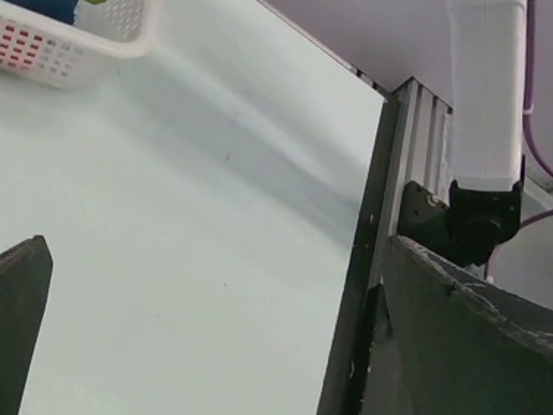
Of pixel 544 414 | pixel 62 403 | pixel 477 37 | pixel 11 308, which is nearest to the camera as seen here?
pixel 544 414

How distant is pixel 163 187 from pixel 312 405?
0.23 meters

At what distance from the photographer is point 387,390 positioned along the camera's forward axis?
55.1cm

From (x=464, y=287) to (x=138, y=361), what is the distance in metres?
0.36

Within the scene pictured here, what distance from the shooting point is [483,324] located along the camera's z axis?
9.8cm

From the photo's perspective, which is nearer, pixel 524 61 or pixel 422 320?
pixel 422 320

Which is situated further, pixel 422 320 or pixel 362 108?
pixel 362 108

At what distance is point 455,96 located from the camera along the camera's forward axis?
1.645 feet

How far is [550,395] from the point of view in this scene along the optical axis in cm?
7.9

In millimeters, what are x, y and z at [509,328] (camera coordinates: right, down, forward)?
(35, 18, 92)

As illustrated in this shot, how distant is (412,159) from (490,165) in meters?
0.24

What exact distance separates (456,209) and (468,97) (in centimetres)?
11.6

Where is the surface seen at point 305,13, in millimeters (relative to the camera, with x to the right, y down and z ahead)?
(41, -281, 830)

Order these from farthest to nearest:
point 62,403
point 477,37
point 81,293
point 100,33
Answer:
point 100,33 > point 477,37 > point 81,293 > point 62,403

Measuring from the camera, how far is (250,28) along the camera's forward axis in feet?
2.34

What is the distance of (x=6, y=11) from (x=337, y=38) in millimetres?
557

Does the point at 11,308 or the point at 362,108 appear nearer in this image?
the point at 11,308

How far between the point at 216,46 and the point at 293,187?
0.630ft

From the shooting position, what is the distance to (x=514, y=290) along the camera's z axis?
75.5cm

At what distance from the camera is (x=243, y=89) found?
64.7cm

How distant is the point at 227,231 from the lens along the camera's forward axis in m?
0.54

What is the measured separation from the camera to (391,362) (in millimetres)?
570

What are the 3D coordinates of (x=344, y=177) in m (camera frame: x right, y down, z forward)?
(0.078, -0.035, 0.675)
